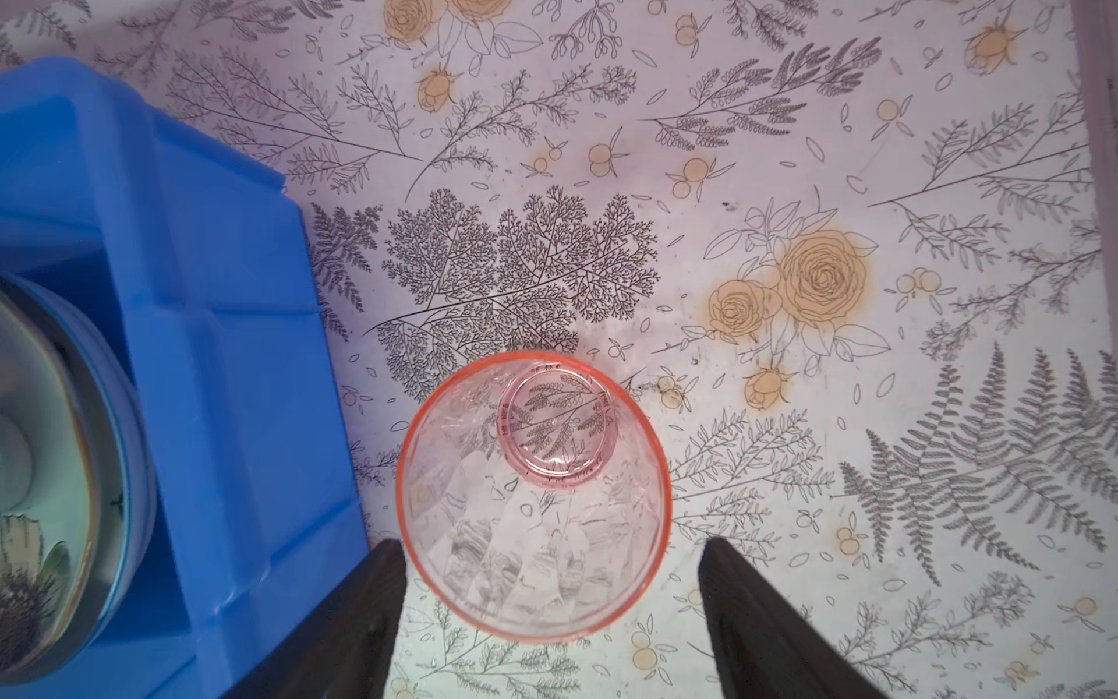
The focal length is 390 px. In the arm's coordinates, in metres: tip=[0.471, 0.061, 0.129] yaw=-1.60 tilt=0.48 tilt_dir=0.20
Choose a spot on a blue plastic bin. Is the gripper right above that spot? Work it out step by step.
Blue plastic bin: at (149, 224)
Going straight down, the gripper lands at: (574, 442)
Error right in the picture ≈ -0.128 m
Error up in the picture ≈ 0.084 m
Picture right, in the arm's axes = (cos(yaw), sin(yaw)) = (cos(-1.60), sin(-1.60)) = (-0.029, -1.000)
Picture up, in the arm's axes = (-sin(yaw), cos(yaw)) = (1.000, -0.029)
Move = error right × picture right + error up × picture up = -0.128 × (-0.029, -1.000) + 0.084 × (1.000, -0.029) = (0.088, 0.126) m
New position = tip + move = (0.471, 0.061) + (0.088, 0.126) = (0.559, 0.187) m
Length of the move = √(0.088² + 0.126²) = 0.154 m
Lined up (within 0.02 m)? 0.154 ≥ 0.02, so no
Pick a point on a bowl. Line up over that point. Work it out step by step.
Bowl: at (106, 394)
Going straight down, the gripper lands at: (574, 442)
Error right in the picture ≈ -0.226 m
Error up in the picture ≈ 0.026 m
Picture right, in the arm's axes = (cos(yaw), sin(yaw)) = (cos(-1.60), sin(-1.60)) = (-0.029, -1.000)
Picture up, in the arm's axes = (-sin(yaw), cos(yaw)) = (1.000, -0.029)
Move = error right × picture right + error up × picture up = -0.226 × (-0.029, -1.000) + 0.026 × (1.000, -0.029) = (0.033, 0.225) m
New position = tip + move = (0.471, 0.061) + (0.033, 0.225) = (0.504, 0.286) m
Length of the move = √(0.033² + 0.225²) = 0.227 m
Already lined up (within 0.02 m)? 0.227 ≥ 0.02, so no
